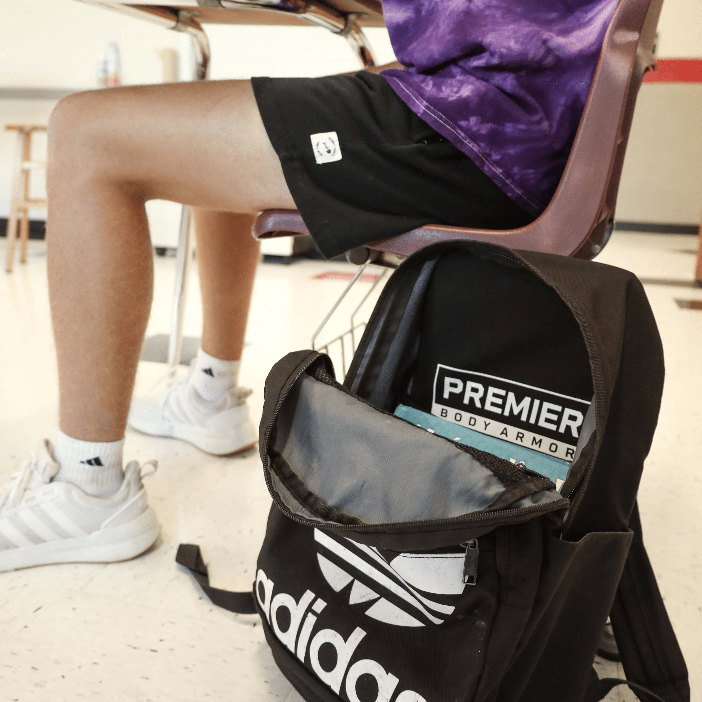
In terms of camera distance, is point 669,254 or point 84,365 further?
point 669,254

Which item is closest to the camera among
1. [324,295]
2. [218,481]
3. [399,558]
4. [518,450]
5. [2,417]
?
[399,558]

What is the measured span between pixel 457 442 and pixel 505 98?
1.27 ft

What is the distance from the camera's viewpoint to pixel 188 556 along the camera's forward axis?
30.5 inches

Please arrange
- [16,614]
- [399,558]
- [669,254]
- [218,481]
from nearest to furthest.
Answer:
1. [399,558]
2. [16,614]
3. [218,481]
4. [669,254]

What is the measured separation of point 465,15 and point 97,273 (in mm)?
499

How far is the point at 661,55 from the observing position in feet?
14.4

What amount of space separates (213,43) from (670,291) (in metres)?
2.43

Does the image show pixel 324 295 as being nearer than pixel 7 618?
No

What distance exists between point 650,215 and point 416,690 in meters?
5.52

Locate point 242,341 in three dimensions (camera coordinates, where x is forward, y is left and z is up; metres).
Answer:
(1.14, 0.20, 0.02)

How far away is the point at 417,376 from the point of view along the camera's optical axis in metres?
0.64

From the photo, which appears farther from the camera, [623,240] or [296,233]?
[623,240]

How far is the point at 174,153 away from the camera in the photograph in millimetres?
709

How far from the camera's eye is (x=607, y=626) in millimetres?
701

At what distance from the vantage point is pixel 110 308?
0.74 m

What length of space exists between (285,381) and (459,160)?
1.07 feet

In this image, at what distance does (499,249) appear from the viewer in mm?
512

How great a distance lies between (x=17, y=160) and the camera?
2922 millimetres

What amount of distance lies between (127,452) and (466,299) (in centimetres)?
75

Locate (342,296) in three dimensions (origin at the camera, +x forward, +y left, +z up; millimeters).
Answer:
(723, 10, 63)

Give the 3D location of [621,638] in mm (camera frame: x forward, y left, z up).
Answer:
(585, -253, -270)

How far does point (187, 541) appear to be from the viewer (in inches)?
33.4
